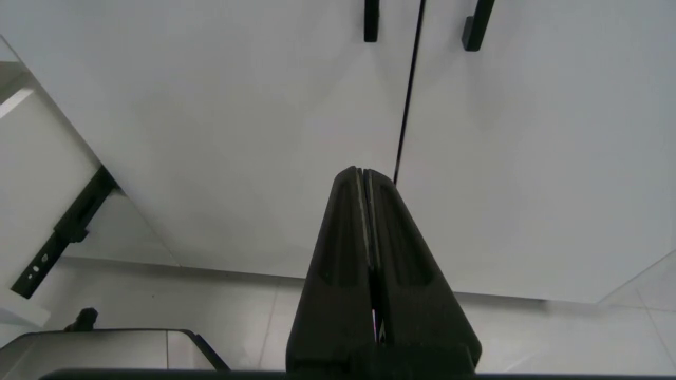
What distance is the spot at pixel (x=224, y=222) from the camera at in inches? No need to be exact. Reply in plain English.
Roughly 22 in from the viewpoint.
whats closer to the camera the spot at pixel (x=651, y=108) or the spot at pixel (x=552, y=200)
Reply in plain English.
The nearer one is the spot at pixel (x=651, y=108).
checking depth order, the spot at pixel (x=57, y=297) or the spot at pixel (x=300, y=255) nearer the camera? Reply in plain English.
It's the spot at pixel (x=300, y=255).
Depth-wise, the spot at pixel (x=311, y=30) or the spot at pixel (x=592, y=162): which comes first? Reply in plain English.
It looks like the spot at pixel (x=311, y=30) is nearer.
